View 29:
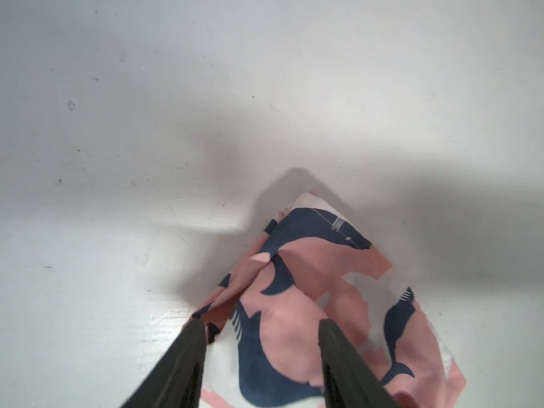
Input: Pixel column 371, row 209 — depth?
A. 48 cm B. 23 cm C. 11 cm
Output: B.
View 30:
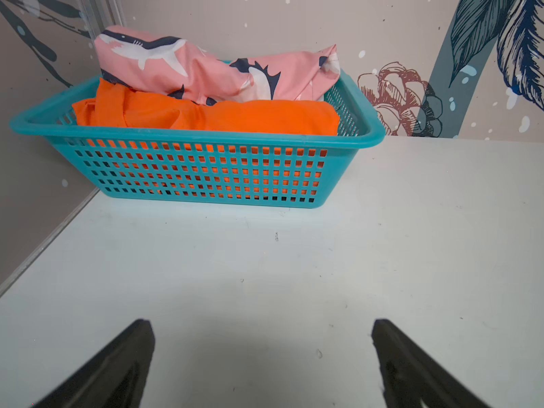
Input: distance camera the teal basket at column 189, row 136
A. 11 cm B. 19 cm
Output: B.
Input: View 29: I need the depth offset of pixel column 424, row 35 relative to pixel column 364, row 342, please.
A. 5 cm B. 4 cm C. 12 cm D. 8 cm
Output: D.
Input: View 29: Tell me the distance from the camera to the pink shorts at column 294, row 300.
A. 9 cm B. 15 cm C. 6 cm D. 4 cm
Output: B.
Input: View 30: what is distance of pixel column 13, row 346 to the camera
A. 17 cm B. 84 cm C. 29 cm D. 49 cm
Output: A.
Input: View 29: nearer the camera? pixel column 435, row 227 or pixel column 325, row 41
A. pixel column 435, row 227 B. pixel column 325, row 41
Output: B.
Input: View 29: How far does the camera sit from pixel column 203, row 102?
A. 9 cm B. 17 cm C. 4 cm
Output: B.
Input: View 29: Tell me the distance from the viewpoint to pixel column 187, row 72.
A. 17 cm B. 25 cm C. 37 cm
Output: A.
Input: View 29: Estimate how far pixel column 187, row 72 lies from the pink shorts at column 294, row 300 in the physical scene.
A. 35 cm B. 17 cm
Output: B.
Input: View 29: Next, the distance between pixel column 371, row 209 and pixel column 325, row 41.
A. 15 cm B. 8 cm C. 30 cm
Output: A.
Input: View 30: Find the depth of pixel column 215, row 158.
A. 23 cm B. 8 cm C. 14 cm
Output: A.
